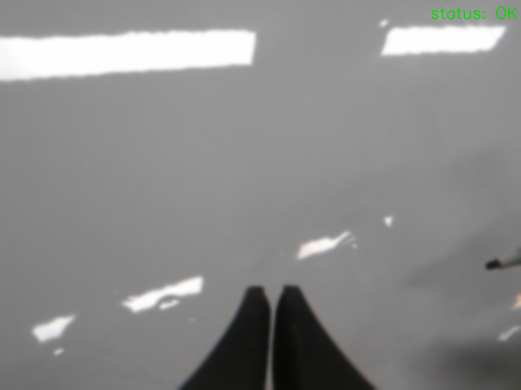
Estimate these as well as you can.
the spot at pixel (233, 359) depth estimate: 0.080m.
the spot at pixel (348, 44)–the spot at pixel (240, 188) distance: 0.156m.
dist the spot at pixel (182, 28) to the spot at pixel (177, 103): 0.053m.
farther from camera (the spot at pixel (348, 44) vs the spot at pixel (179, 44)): The spot at pixel (348, 44).
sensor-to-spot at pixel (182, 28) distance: 0.294m.
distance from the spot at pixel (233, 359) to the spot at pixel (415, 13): 0.394m.
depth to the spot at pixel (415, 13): 0.400m.
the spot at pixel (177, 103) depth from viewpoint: 0.276m.
